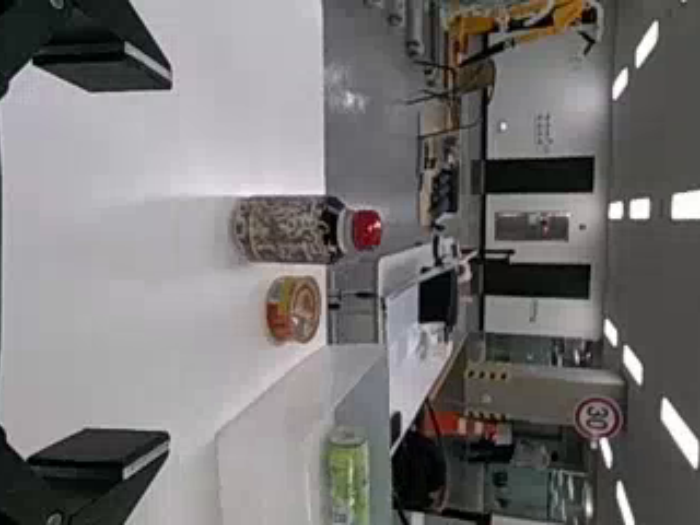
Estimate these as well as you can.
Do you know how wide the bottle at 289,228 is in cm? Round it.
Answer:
6 centimeters
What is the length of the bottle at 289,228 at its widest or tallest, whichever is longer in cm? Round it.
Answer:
14 centimeters
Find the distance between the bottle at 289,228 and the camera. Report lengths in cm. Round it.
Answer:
42 centimeters
